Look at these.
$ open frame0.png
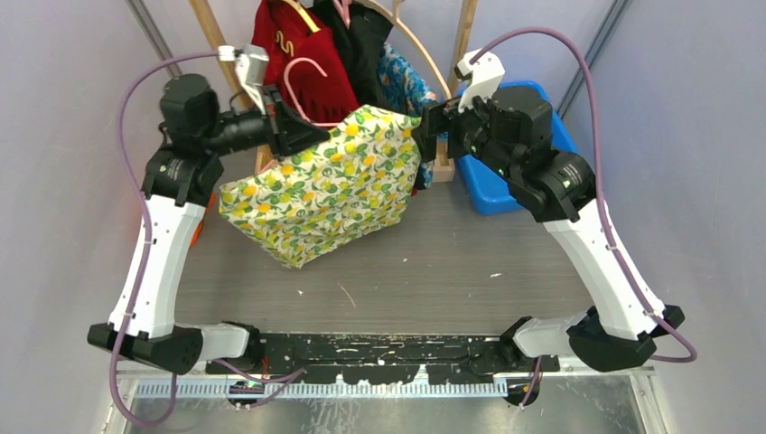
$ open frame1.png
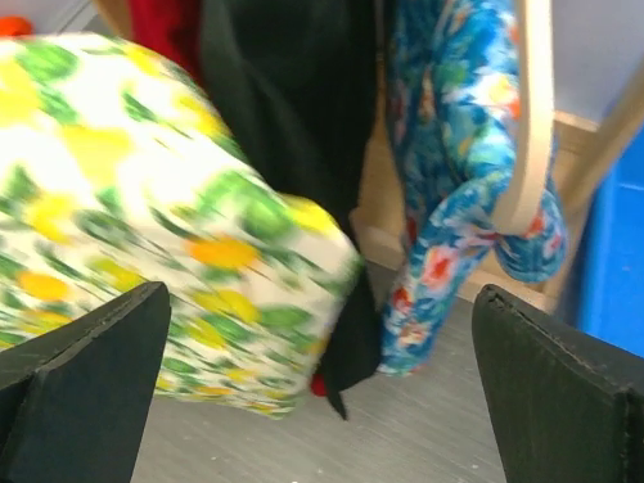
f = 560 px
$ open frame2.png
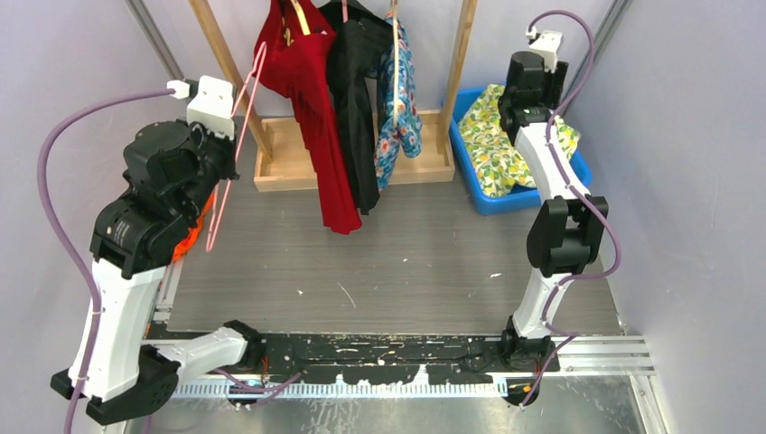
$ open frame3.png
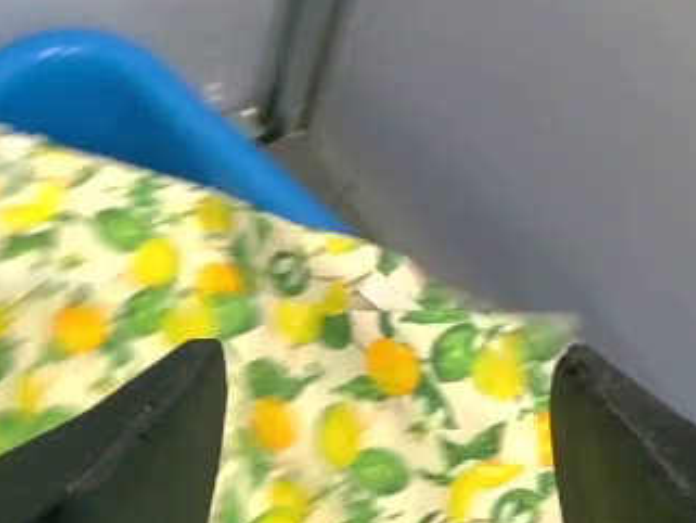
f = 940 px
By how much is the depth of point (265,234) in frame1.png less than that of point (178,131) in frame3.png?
21.0 cm
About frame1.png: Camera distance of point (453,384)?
55.9 cm
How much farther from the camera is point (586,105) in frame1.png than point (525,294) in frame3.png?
15.4 cm
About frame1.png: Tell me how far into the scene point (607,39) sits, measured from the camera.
56.0 cm
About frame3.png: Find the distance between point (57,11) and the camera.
40.5 cm
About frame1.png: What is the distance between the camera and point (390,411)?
55.3 cm
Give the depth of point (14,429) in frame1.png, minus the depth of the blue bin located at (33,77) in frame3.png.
-30.2 cm
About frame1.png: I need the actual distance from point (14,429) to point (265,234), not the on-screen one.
10.3 cm
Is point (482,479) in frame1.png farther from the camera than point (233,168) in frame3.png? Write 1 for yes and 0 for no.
1
